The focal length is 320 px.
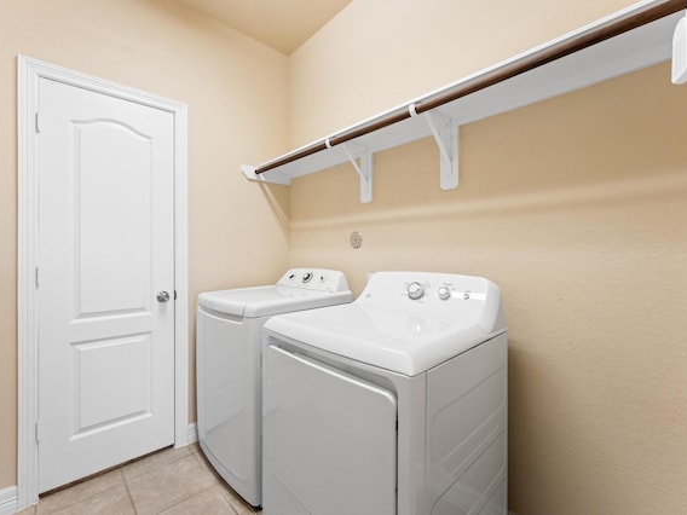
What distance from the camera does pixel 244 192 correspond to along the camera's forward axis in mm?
2212

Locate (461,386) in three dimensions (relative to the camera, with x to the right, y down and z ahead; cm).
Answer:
(34, 38, 95)

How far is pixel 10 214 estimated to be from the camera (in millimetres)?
1406

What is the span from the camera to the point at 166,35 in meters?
1.87

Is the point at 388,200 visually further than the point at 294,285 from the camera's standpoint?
No

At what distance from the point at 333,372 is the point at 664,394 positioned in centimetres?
100

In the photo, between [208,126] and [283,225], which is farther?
[283,225]

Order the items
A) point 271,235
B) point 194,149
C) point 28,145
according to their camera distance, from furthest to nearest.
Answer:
point 271,235
point 194,149
point 28,145

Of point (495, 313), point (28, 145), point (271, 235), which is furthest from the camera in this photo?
point (271, 235)

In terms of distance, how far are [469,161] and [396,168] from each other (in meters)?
0.41

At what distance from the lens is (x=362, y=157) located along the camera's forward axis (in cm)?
186

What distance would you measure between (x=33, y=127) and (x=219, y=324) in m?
1.26

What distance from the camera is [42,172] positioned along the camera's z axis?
4.87 ft

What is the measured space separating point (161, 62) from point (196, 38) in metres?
0.30

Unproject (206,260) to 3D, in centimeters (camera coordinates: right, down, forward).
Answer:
(-88, 2, 202)

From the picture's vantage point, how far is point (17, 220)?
1419 millimetres

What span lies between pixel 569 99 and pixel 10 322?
8.15 feet

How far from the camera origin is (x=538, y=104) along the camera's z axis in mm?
1258

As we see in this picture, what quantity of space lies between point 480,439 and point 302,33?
258 cm

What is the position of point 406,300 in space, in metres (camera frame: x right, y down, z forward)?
(0.27, 0.18, 1.39)

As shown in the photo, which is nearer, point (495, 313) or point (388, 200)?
point (495, 313)

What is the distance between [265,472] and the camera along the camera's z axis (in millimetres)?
1230

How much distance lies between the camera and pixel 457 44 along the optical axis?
1.49 metres
